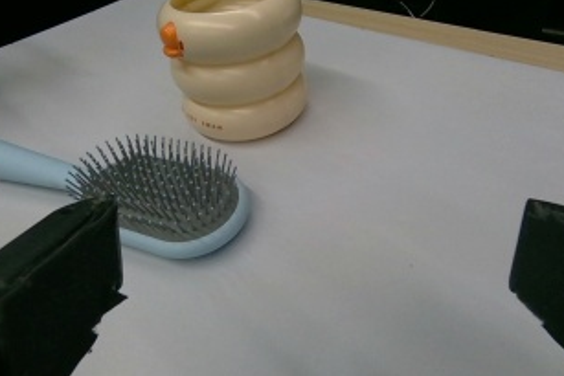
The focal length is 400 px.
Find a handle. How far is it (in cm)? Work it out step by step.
Pixel: (11, 164)
Edges: (17, 181), (29, 148)
Span in pixels = sqrt((29 - 17)^2 + (181 - 148)^2) = 35 px
Physical span: about 2.6 cm
Depth = focal length * physical span / span in pixels = 400 * 2.6 / 35 = 29.7 cm
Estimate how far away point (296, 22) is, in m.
0.273
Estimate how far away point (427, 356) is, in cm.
17.9
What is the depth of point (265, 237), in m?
0.242
